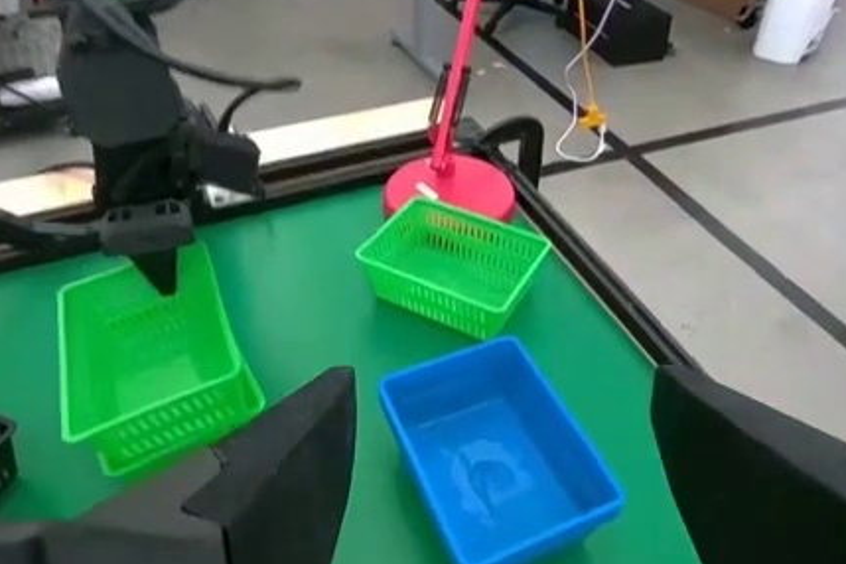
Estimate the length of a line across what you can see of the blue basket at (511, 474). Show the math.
Actual span ≈ 15.3 cm
Opposite edges: (453, 353), (548, 550)
Apparent span = sqrt((548 - 453)^2 + (550 - 353)^2) = 219 px
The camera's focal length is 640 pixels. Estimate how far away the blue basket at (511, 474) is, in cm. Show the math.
Depth = focal length * actual span / apparent span = 640 * 15.3 / 219 = 44.7 cm
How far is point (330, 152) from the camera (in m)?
0.79
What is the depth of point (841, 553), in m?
0.06
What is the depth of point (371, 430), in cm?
51.1
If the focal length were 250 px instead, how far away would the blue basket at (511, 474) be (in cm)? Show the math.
Depth = focal length * actual span / apparent span = 250 * 15.3 / 219 = 17.5 cm
